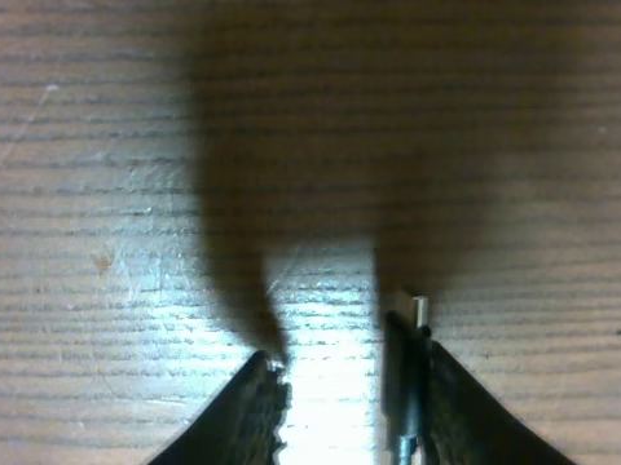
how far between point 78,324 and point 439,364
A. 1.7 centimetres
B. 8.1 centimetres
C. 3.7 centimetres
B
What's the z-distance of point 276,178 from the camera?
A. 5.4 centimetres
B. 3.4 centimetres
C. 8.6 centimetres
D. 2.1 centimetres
C
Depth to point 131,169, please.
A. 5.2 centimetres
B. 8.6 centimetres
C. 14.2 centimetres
B
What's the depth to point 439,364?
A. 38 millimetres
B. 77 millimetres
B
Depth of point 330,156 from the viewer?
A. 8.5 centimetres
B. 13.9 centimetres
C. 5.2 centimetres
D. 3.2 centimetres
A
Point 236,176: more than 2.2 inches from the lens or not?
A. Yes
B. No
A
